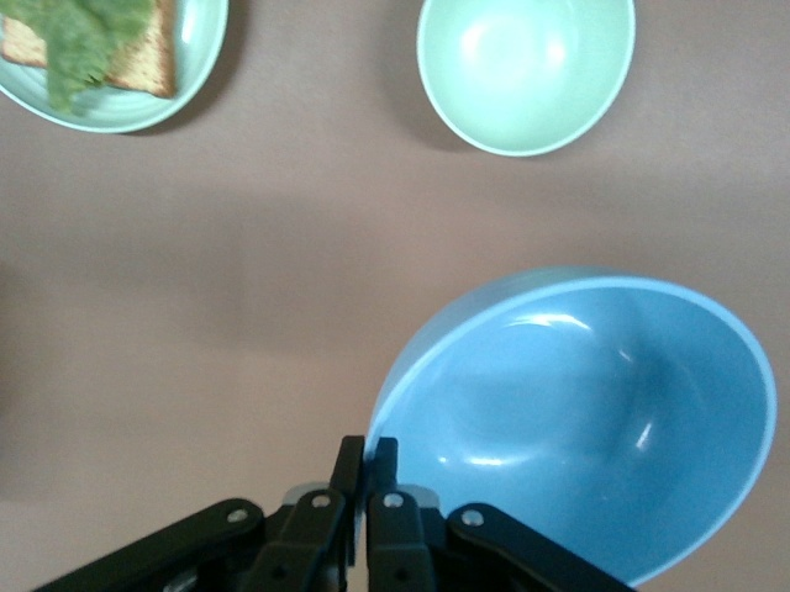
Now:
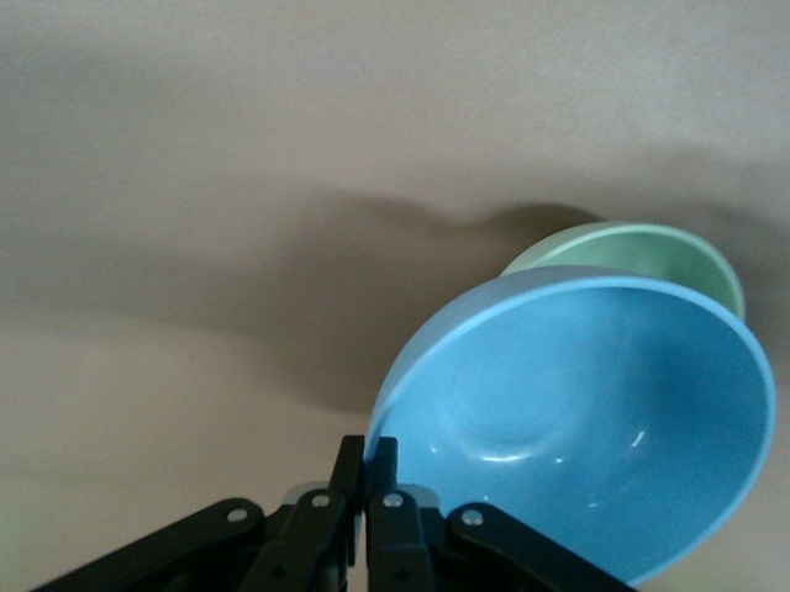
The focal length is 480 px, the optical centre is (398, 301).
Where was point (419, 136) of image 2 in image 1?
hidden
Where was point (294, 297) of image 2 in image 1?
hidden
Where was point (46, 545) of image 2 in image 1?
hidden
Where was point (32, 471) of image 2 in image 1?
hidden
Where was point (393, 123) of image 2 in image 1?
hidden
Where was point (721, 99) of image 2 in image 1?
out of view
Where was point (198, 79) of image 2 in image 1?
hidden
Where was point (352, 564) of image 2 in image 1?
on the gripper
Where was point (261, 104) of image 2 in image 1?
hidden
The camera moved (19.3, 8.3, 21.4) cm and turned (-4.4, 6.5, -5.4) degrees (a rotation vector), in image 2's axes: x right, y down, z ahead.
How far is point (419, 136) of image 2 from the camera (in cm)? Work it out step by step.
In image 1: hidden, so can't triangulate
Depth ~ 23.2 cm
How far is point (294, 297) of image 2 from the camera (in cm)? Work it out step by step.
In image 1: hidden, so can't triangulate
Depth ~ 26.4 cm
